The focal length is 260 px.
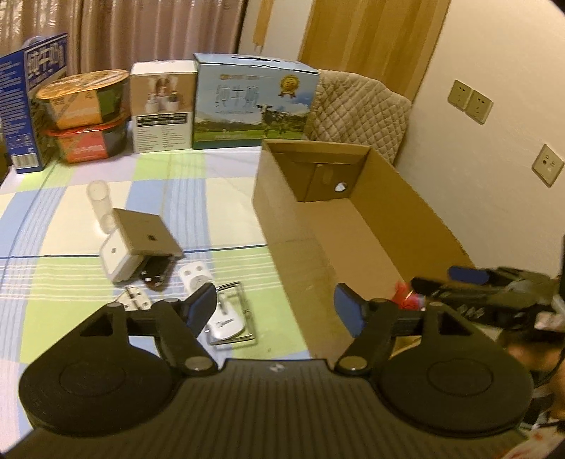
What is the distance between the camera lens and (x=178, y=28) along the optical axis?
102.3cm

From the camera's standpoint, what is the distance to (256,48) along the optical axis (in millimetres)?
932

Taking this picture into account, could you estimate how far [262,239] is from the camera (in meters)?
0.42

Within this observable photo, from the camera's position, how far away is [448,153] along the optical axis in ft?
2.43

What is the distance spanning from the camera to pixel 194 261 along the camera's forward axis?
1.194ft

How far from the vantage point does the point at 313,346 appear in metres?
0.29

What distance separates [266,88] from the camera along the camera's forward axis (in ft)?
1.68

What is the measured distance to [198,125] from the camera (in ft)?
1.71

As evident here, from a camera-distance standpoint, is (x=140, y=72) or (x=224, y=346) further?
(x=140, y=72)

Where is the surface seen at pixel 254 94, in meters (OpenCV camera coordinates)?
(-0.046, -0.276, 0.516)

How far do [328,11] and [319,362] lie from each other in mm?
784

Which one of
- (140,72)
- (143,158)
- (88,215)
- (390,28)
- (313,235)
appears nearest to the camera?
(313,235)

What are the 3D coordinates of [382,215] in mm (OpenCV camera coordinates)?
(193, -15, 454)

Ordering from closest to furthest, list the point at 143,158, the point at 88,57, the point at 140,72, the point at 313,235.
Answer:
1. the point at 313,235
2. the point at 140,72
3. the point at 143,158
4. the point at 88,57

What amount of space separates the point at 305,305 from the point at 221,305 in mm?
103

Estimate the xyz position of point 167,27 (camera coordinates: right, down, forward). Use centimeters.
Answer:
(-56.7, -102.1, 100.2)

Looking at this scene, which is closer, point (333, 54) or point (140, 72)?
point (140, 72)

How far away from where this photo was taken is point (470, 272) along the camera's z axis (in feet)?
0.79

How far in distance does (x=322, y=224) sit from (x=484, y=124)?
0.66 meters

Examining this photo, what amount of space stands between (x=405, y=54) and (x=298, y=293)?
861 millimetres

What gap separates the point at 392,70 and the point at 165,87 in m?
0.72

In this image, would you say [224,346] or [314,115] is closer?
[224,346]

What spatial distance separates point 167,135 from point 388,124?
696 mm
